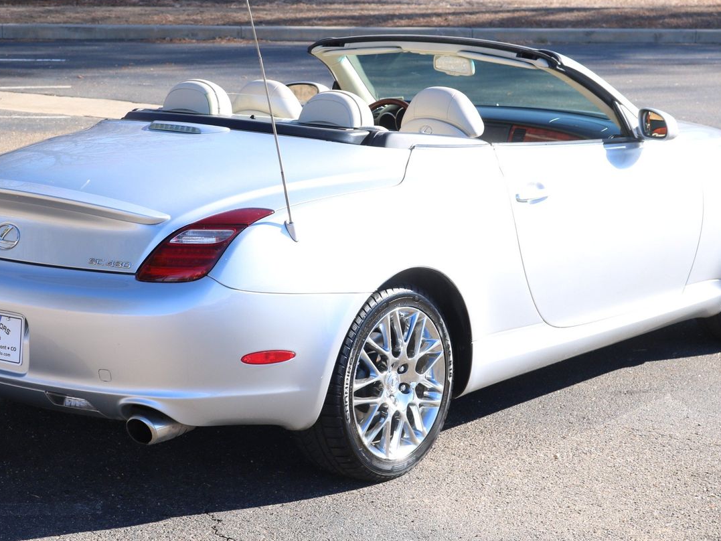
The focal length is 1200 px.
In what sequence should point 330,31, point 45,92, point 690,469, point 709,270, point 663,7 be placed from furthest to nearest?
point 663,7 → point 330,31 → point 45,92 → point 709,270 → point 690,469

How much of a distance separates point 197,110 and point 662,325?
2.17m

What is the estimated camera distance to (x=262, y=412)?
372 centimetres

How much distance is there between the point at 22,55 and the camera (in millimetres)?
16745

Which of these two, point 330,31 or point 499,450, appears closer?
point 499,450

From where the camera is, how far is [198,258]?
142 inches

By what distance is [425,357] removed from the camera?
4.18 m

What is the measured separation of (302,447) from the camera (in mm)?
4004

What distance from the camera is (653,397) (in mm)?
5014

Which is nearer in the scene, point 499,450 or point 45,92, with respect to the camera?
point 499,450

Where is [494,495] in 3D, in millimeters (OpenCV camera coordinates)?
(447, 752, 4015)

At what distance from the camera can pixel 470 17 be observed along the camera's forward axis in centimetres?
2147

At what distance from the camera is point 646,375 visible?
17.4ft

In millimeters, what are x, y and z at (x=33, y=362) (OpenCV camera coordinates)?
(-1012, 285, 3697)

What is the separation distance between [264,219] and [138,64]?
41.7 feet

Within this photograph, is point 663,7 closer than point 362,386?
No

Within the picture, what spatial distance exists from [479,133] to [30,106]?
29.1ft

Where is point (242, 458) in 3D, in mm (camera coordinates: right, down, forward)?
(-424, 674, 4290)

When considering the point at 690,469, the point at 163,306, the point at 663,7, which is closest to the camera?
the point at 163,306

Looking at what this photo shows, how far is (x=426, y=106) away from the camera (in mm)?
4677

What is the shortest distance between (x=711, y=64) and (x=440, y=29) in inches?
184

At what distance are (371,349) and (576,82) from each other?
1577 mm

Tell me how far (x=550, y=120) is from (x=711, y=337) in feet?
4.37
